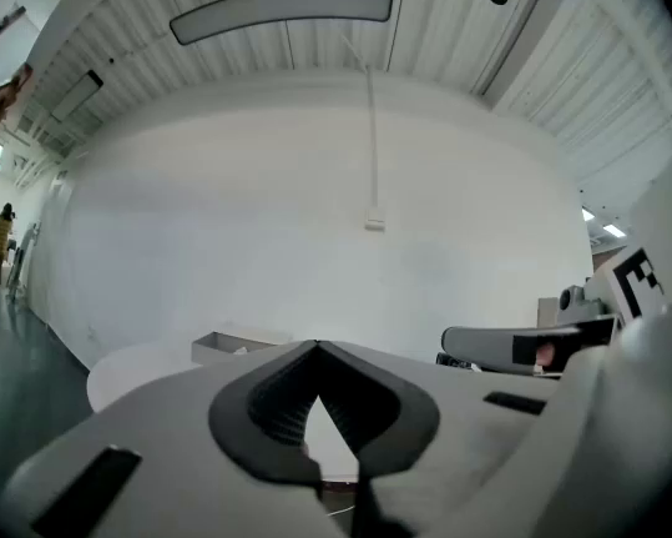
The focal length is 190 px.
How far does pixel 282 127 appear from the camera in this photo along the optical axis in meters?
0.877

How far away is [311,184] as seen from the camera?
2.740ft

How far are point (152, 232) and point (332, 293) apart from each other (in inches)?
41.33

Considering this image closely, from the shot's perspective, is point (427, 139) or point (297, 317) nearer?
point (297, 317)

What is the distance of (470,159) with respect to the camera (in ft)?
2.976

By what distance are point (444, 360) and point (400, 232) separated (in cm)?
54.5

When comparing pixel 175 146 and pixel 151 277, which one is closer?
pixel 151 277

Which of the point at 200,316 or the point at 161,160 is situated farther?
the point at 161,160

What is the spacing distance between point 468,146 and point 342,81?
95.6 cm

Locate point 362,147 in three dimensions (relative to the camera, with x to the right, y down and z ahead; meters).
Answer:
(0.149, -0.635, 0.876)

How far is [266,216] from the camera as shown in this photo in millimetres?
806

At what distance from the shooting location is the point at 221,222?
0.793m

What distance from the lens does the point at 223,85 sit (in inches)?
36.57

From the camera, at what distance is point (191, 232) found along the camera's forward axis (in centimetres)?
77.9

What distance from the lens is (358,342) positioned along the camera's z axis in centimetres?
75.9

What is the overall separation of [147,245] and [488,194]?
1957mm

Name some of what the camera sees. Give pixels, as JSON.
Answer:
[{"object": "ribbed ceiling", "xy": [518, 94]}, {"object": "long light panel", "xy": [279, 9]}]

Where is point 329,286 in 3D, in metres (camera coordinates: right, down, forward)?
(-0.025, 0.073, 0.782)
